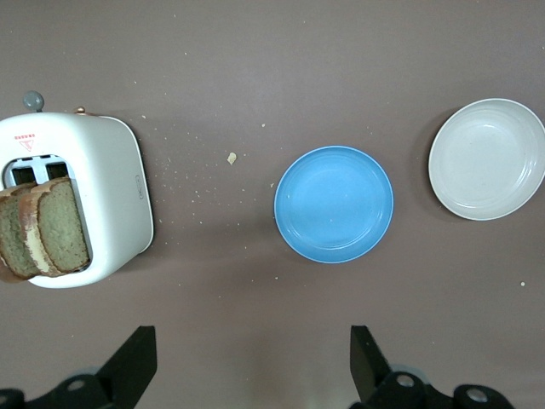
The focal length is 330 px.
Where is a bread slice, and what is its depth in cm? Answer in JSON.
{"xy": [49, 219], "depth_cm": 36.1}
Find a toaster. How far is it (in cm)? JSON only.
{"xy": [80, 145], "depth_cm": 39.5}
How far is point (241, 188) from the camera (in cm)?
56.4
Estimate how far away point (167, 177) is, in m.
0.56
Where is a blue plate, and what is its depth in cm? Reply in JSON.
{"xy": [334, 199], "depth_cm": 56.4}
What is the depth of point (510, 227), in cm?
58.1
